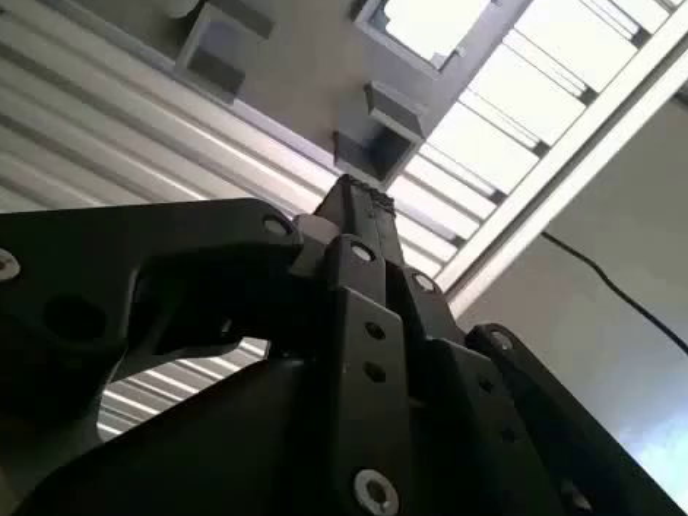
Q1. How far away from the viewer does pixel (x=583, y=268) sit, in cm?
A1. 139.9 centimetres

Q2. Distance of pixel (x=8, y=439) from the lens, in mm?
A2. 65 millimetres

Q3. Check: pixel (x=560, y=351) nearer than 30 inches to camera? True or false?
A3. False

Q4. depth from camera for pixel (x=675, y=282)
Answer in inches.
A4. 56.8 inches

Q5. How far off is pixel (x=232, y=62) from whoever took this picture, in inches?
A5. 12.2 inches

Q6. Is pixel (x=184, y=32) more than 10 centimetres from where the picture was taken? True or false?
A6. True

